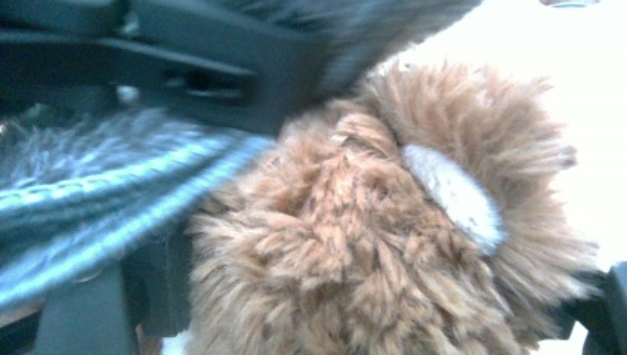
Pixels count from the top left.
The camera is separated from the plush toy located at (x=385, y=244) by 6.1 cm.
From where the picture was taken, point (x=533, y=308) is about 6.2 cm away.
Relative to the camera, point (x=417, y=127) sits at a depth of 6.8 cm.
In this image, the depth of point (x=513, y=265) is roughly 6.2 cm.
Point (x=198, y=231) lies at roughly 6.6 cm from the camera.
